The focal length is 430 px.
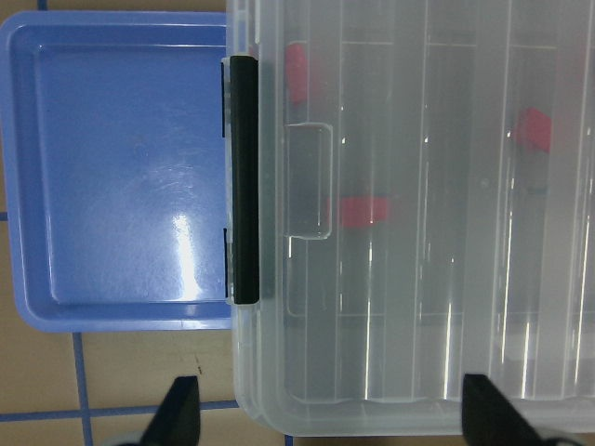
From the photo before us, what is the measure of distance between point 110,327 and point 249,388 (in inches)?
8.82

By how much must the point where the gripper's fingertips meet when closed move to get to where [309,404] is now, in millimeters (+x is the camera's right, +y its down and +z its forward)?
(-6, 85, 178)

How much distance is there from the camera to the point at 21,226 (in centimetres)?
45.4

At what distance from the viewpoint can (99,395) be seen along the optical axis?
0.50 metres

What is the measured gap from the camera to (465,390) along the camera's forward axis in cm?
14.3

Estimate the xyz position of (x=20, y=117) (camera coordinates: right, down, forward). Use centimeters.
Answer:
(-29.5, -11.1, 45.0)

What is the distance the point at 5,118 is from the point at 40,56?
0.08m

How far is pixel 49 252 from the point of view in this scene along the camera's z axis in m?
0.48

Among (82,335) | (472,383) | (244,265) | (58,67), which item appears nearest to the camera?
(472,383)

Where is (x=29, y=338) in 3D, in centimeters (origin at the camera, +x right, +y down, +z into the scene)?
(-31.2, 13.3, 49.1)

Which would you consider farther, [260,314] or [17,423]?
[17,423]

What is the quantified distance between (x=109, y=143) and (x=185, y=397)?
41.1cm

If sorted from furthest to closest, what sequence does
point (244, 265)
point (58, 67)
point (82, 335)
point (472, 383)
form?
point (82, 335) > point (58, 67) > point (244, 265) > point (472, 383)

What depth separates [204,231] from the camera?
487 mm

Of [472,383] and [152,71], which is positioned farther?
[152,71]

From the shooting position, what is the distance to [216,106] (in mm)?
474

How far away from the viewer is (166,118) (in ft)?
1.55

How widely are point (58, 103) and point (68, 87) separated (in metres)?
0.02

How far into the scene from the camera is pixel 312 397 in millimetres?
340

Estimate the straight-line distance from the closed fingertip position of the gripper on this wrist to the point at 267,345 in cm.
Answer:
17.1

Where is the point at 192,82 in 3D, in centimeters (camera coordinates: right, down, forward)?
(-11.8, -15.3, 46.9)

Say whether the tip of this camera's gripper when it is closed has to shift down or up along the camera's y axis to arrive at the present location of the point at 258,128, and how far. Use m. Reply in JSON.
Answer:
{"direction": "up", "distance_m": 0.127}

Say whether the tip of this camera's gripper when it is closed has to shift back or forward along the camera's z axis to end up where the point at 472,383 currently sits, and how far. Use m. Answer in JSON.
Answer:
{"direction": "back", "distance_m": 0.023}

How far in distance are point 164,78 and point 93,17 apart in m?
0.09

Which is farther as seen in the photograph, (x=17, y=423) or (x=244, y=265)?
(x=17, y=423)

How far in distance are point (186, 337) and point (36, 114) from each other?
296mm

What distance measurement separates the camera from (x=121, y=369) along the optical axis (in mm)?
501
